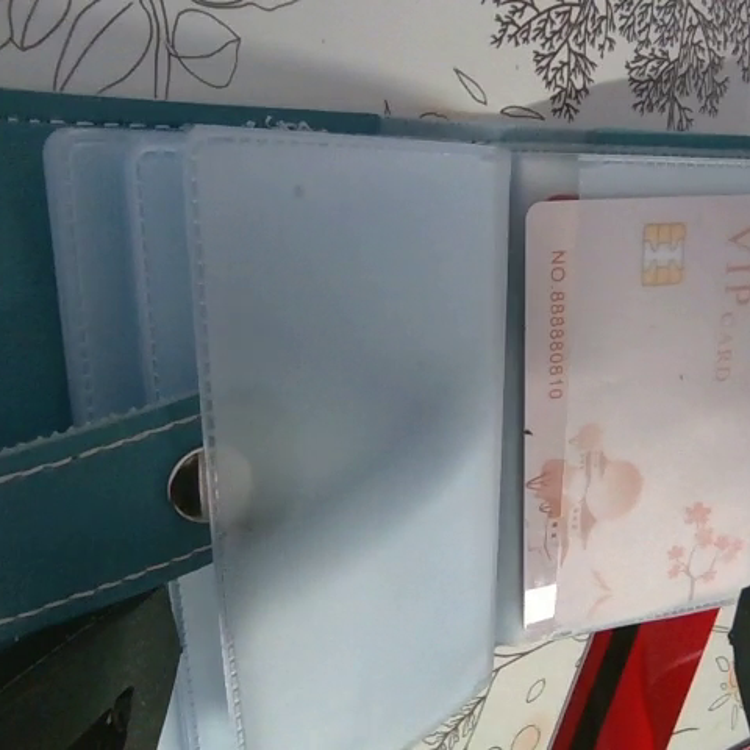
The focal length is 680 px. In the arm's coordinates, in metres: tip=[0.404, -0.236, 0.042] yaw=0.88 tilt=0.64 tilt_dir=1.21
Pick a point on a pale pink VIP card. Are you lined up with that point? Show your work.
Pale pink VIP card: at (658, 305)
Going straight down, the gripper lands at: (410, 579)
Gap right in the picture ≈ 0.055 m
Gap up in the picture ≈ 0.038 m
Picture right, in the arm's axes = (cos(yaw), sin(yaw)) = (cos(0.88), sin(0.88)) = (0.637, 0.771)
Picture up, in the arm's axes = (-sin(yaw), cos(yaw)) = (-0.771, 0.637)
Move = gap right × picture right + gap up × picture up = 0.055 × (0.637, 0.771) + 0.038 × (-0.771, 0.637) = (0.006, 0.067) m
Goal = tip + move = (0.404, -0.236) + (0.006, 0.067) = (0.410, -0.169) m
Length of the move = √(0.006² + 0.067²) = 0.067 m
Lined up (within 0.02 m)? 0.067 ≥ 0.02, so no
